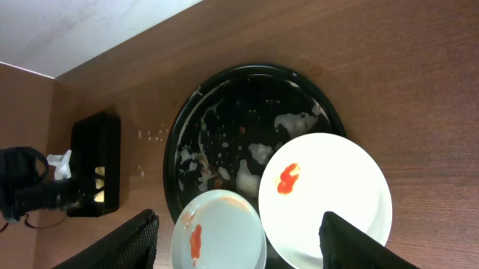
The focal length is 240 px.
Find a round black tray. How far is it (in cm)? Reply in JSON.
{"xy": [253, 93], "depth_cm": 44.4}
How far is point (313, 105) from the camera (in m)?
0.38
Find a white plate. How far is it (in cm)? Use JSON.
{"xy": [340, 187], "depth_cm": 33.5}
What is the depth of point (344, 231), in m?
0.07
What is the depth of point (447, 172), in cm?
28.6
